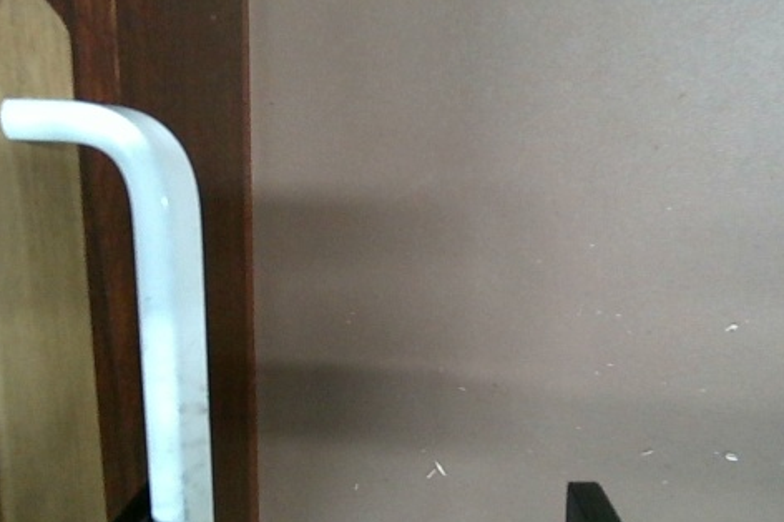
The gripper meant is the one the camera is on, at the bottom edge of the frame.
The white handle at <151, 160> lies to the gripper's left.
The vertical component of the white handle at <151, 160>'s offset from the gripper axis, in the wrist image, is 86 mm up.
From the lens, the white handle at <151, 160> is about 114 mm away.
